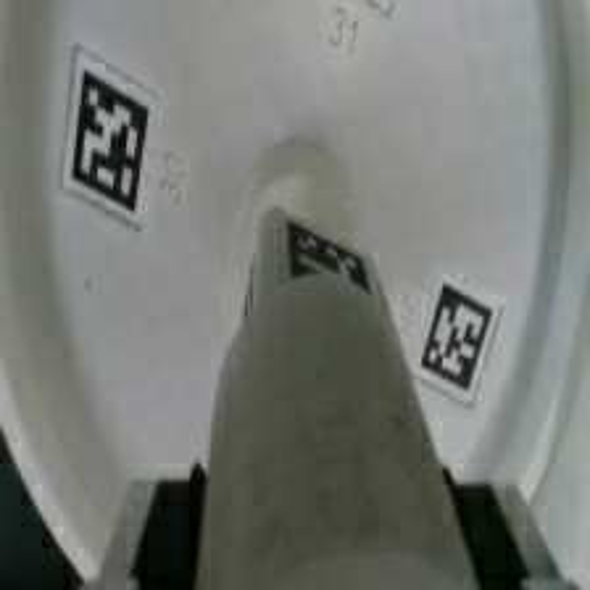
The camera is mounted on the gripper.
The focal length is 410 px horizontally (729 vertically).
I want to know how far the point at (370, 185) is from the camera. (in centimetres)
14.0 cm
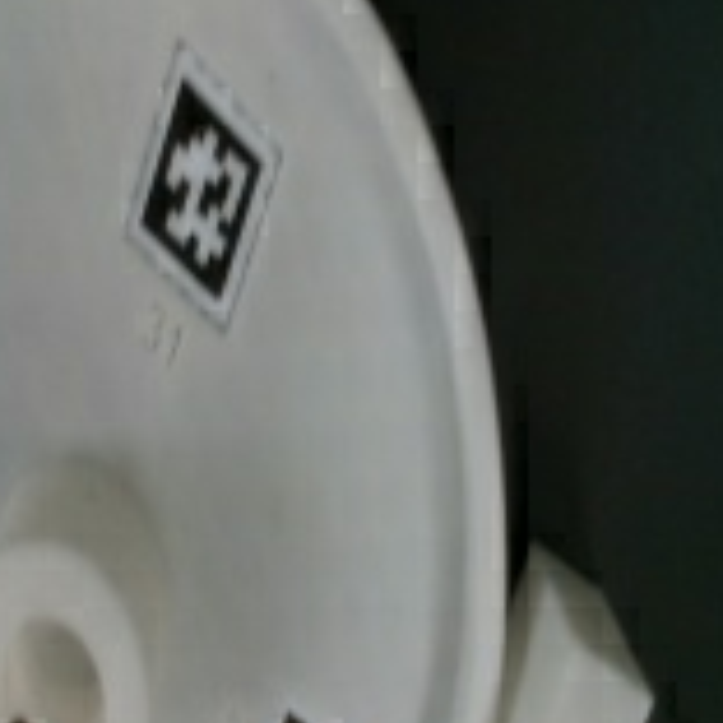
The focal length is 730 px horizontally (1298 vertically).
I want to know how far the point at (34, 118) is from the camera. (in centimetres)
15.6 cm
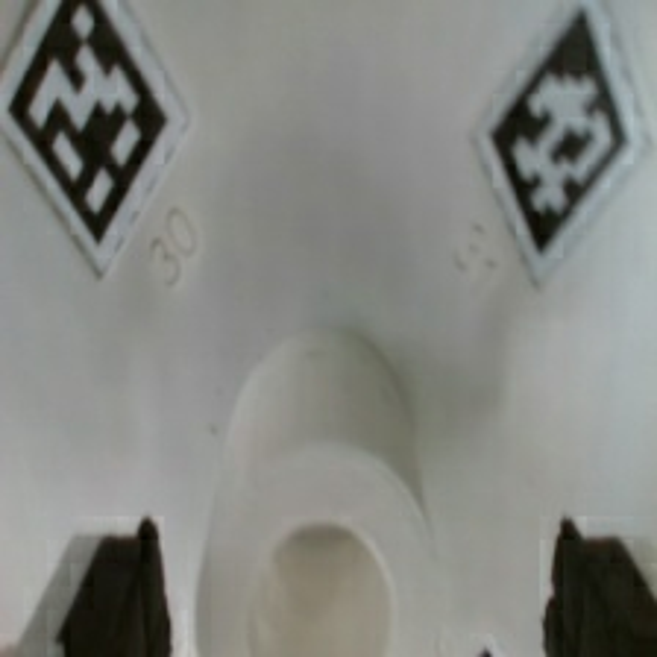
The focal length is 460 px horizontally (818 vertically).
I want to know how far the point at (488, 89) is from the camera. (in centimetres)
8.7 cm
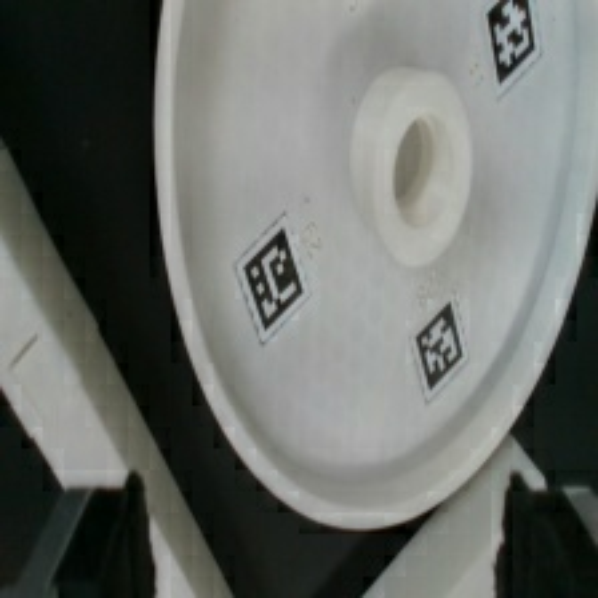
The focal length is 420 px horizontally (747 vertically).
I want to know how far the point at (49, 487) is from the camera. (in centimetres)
17.1 cm
